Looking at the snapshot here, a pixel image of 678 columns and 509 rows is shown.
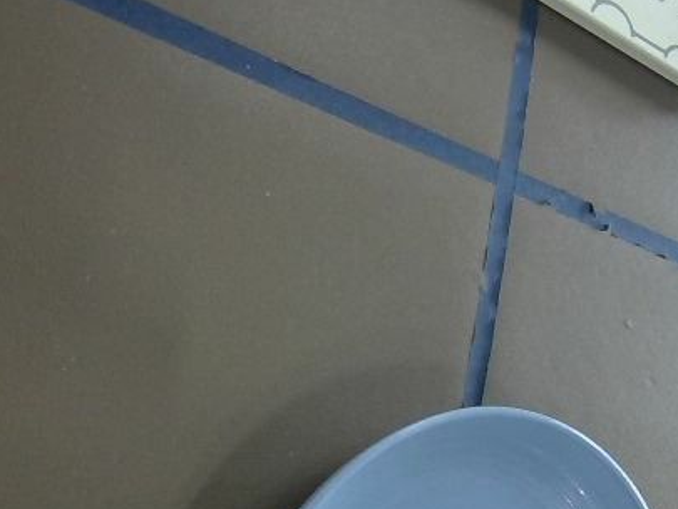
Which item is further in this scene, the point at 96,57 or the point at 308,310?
the point at 308,310

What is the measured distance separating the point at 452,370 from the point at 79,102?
0.156 m

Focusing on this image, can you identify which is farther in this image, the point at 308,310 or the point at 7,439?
the point at 308,310

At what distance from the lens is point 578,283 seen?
1.064 feet

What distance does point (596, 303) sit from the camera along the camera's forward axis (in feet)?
1.079

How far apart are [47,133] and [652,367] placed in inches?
10.43

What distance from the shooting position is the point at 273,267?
25.5cm

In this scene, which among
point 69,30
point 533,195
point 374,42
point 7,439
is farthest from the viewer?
point 533,195

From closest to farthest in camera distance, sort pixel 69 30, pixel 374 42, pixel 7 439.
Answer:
pixel 7 439, pixel 69 30, pixel 374 42

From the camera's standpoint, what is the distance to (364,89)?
0.922 feet

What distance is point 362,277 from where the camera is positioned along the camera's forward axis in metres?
0.271

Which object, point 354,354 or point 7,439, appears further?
point 354,354

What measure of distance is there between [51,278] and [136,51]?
7.3cm

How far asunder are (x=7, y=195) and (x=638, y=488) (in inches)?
10.76

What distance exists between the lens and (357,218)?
0.273m

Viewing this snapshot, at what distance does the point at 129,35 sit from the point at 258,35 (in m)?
0.043

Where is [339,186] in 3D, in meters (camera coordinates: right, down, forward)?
(0.000, -0.023, 0.271)

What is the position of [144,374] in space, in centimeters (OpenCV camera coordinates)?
(-5.7, 3.5, 22.9)

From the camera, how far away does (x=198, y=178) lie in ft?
0.805

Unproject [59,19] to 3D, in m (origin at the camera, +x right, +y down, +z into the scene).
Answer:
(-0.080, -0.067, 0.230)

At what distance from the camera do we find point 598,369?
0.325m

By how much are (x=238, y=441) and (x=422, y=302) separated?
0.279ft

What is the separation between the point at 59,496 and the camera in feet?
0.700
